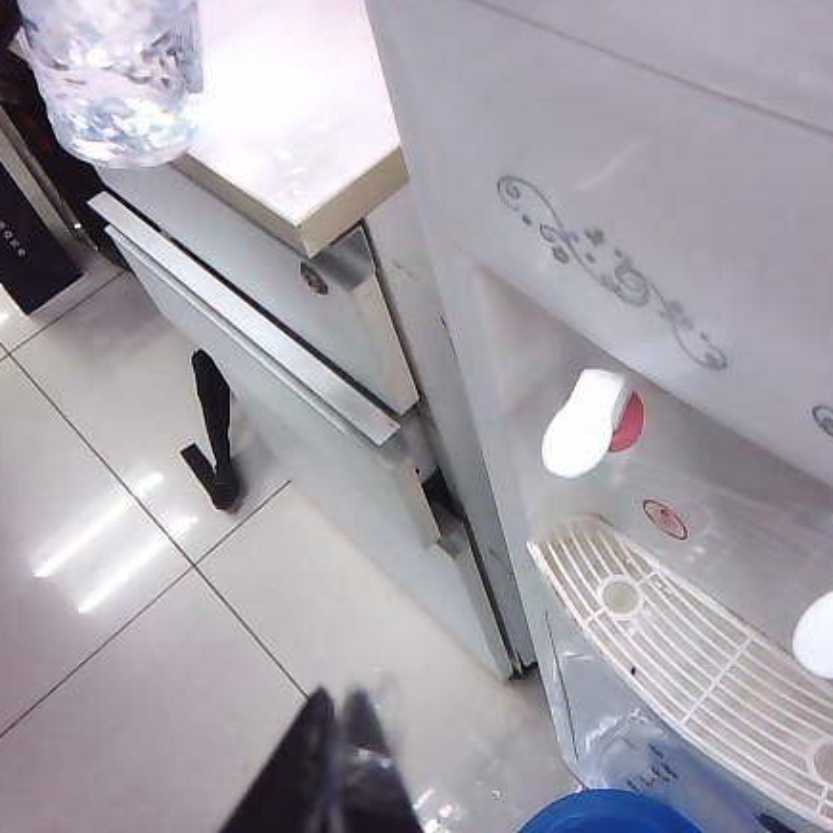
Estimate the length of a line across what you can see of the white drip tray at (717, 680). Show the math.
True span ≈ 6.2 cm
Opposite edges: (702, 751), (778, 647)
Span in the image = √((778 − 702)² + (751 − 647)²) = 129 px
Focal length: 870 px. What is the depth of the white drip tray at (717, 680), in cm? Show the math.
Distance = focal length × true span / span in the image = 870 × 6.2 / 129 = 41.8 cm
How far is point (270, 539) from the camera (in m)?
1.326
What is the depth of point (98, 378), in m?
1.615
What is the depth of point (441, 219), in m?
0.309
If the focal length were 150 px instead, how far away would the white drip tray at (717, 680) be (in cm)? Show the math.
Distance = focal length × true span / span in the image = 150 × 6.2 / 129 = 7.2 cm
